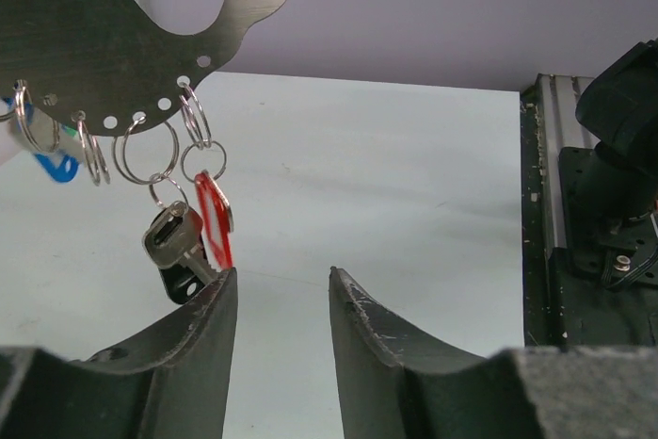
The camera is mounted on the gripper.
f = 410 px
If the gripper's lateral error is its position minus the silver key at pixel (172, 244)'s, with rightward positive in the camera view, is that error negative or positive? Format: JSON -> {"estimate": "positive"}
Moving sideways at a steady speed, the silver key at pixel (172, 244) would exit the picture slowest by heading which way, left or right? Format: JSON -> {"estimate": "right"}
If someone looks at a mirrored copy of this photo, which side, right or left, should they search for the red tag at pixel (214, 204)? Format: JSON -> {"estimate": "right"}
